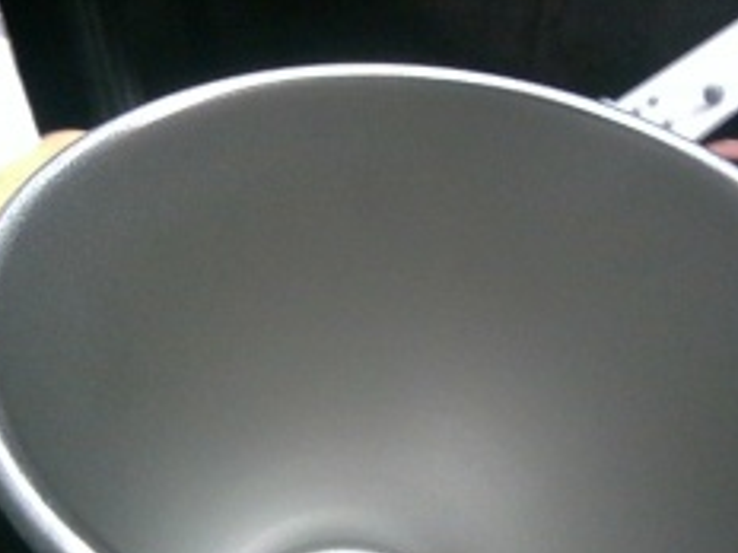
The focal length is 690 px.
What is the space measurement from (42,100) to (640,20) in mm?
1023

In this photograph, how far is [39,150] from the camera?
0.50 m

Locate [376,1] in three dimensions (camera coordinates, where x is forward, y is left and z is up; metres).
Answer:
(1.160, -0.011, 0.451)

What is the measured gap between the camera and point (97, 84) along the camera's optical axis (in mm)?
1287

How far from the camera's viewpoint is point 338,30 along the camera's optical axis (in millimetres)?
1235

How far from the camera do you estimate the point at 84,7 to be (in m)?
1.22

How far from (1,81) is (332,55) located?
1.18 metres

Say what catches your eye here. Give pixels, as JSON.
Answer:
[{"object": "cup", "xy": [446, 376]}]

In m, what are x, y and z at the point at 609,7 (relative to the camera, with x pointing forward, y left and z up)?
(0.955, -0.316, 0.356)

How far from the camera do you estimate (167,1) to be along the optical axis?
4.385 ft

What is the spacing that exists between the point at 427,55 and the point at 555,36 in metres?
0.22

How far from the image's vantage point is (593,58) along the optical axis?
99.4 cm

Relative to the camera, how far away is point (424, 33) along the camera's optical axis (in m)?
1.14

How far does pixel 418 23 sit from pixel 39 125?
73.8 cm

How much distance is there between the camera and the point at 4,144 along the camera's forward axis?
1634 millimetres
